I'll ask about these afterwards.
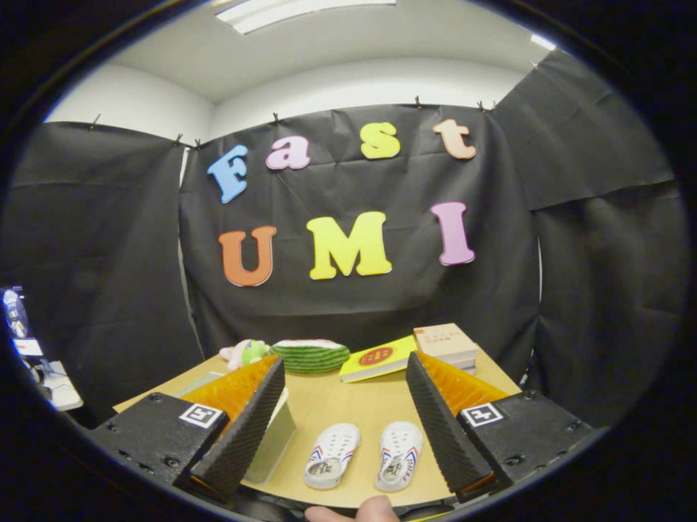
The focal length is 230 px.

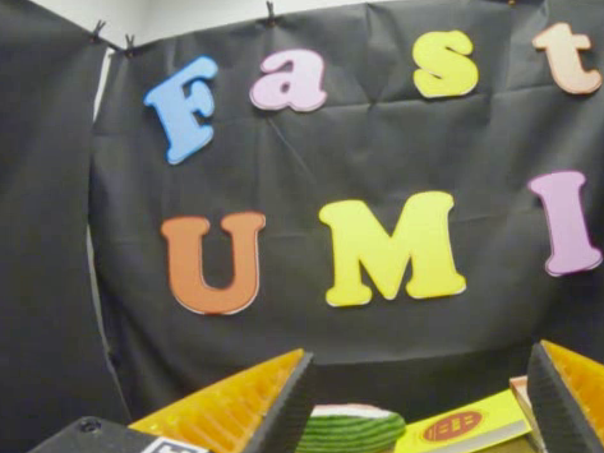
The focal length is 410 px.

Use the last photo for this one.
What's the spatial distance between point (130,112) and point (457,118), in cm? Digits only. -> 102.1
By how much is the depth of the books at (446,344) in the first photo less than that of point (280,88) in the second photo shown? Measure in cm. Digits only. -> 48.8
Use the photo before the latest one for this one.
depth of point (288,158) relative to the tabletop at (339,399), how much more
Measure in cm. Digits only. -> 41.6
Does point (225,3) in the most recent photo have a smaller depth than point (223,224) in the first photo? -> Nope
